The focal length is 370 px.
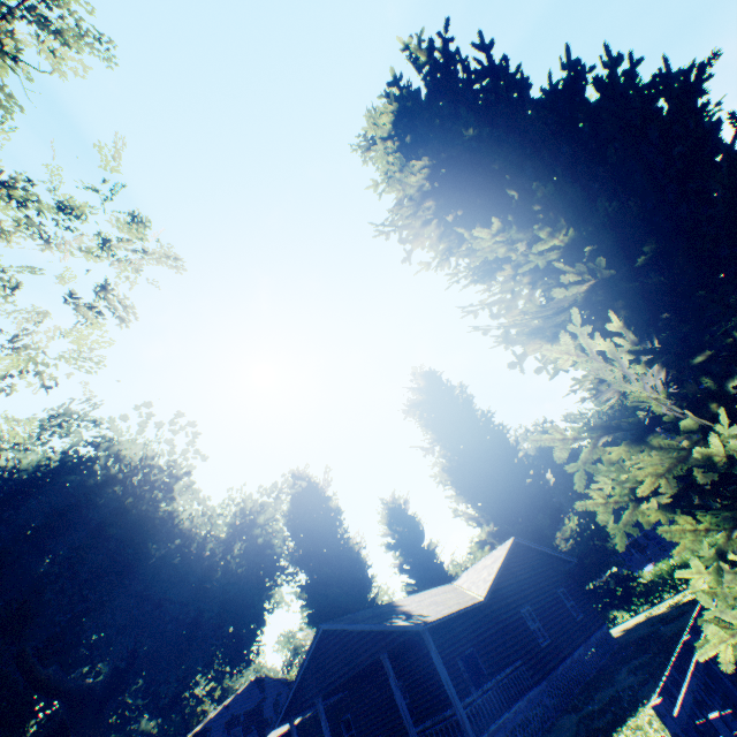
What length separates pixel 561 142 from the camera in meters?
5.62

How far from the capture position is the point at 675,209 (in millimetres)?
5445

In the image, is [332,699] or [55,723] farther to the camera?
[55,723]

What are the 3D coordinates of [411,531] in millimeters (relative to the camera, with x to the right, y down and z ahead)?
(4131, 15587, 35250)

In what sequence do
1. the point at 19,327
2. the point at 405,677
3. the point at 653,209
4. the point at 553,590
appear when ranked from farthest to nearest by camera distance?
1. the point at 553,590
2. the point at 405,677
3. the point at 19,327
4. the point at 653,209

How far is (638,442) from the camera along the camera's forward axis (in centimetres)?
494

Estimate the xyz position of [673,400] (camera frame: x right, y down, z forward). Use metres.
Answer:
(4.06, 0.42, 4.91)

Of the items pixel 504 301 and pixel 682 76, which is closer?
pixel 682 76

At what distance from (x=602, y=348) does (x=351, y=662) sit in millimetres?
17670

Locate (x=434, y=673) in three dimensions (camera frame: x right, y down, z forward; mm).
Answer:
(3302, 15188, 18375)

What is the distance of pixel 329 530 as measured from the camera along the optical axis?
3002 cm

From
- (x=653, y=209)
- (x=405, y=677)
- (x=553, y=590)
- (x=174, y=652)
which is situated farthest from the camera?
(x=174, y=652)

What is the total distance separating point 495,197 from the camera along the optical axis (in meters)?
7.77

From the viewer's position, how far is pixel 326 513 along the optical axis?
98.9 feet

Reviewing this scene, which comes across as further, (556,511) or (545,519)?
(556,511)

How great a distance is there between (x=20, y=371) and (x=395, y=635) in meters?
15.2

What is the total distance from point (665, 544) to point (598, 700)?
186ft

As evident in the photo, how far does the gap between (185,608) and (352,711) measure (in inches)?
594

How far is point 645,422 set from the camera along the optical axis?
20531mm

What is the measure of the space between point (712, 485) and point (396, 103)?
421 inches

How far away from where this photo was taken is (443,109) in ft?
28.4

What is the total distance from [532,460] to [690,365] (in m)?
26.2

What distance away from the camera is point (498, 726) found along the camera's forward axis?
1268cm
